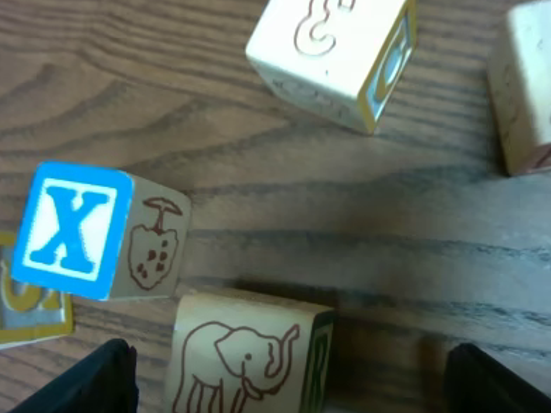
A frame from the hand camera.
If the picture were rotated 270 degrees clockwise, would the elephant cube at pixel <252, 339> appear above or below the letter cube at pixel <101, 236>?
Above.

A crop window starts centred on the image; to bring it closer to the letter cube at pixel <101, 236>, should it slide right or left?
Left.

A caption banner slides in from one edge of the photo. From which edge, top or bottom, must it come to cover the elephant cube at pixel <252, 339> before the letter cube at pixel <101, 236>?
Bottom.

